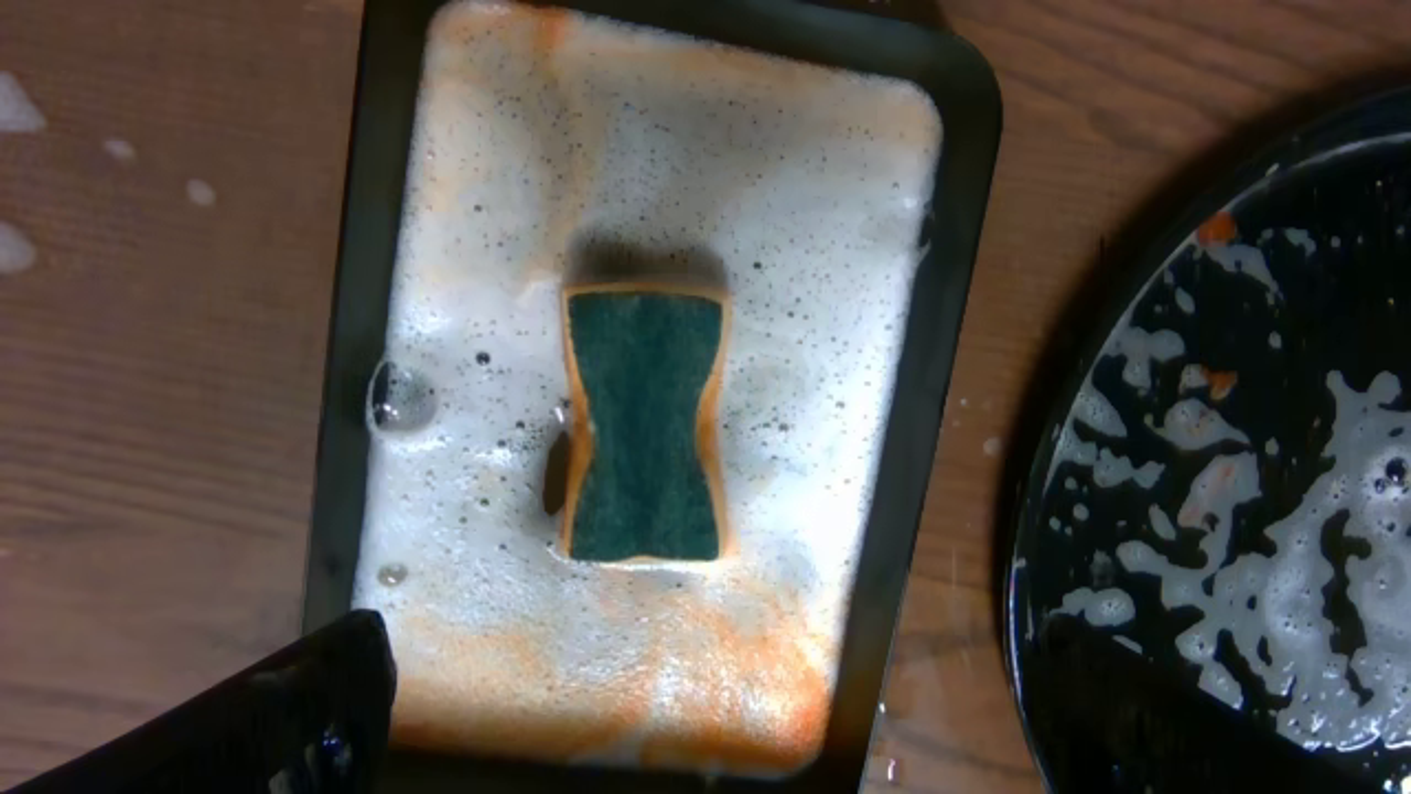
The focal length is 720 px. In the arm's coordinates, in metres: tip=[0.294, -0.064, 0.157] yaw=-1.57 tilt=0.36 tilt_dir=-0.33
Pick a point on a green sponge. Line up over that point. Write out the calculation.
Green sponge: at (642, 426)
Where the gripper would land: (655, 456)
Offset right in the image ≈ -0.004 m
Offset up in the image ≈ 0.010 m
Image right, in the arm's axes = (cos(yaw), sin(yaw)) = (cos(-1.57), sin(-1.57)) = (0.001, -1.000)
Image up, in the arm's axes = (-sin(yaw), cos(yaw)) = (1.000, 0.001)
Move = offset right × image right + offset up × image up = -0.004 × (0.001, -1.000) + 0.010 × (1.000, 0.001) = (0.010, 0.004) m
New position = tip + move = (0.294, -0.064) + (0.010, 0.004) = (0.304, -0.060) m
Distance to move = √(0.010² + 0.004²) = 0.011 m
Lined up to begin with (within 0.02 m)? 0.011 < 0.02, so yes
